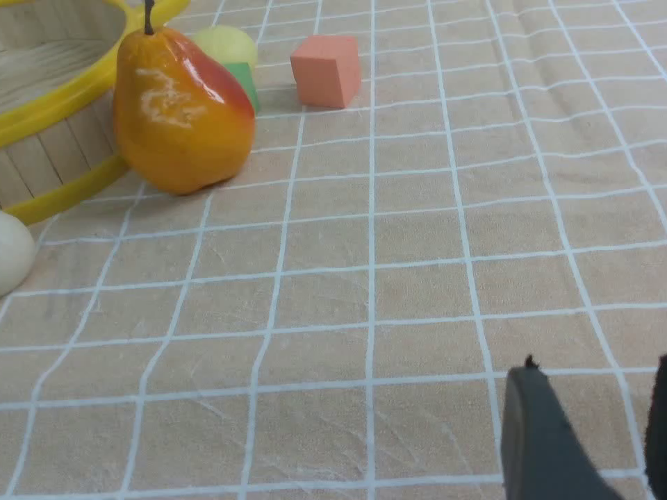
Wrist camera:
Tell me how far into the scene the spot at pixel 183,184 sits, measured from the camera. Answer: 37.9 centimetres
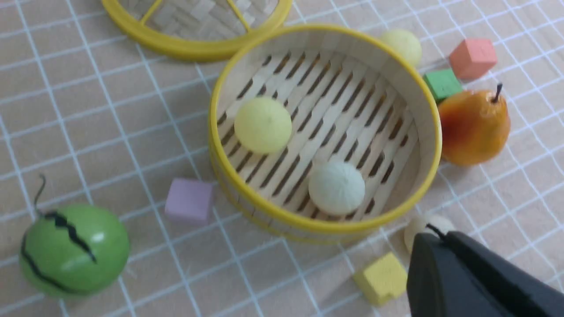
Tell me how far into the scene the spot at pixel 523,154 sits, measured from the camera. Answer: 47.8 centimetres
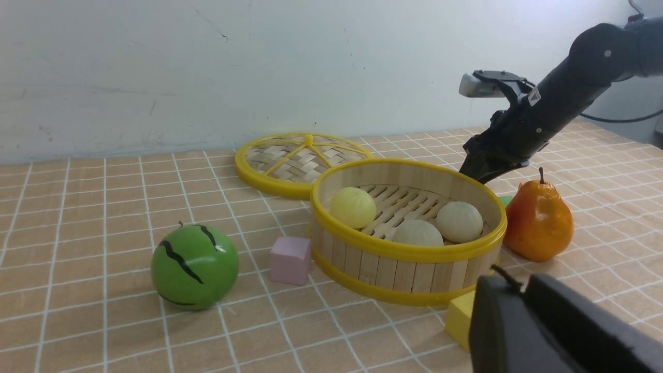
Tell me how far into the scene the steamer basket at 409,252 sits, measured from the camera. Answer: 44.0 centimetres
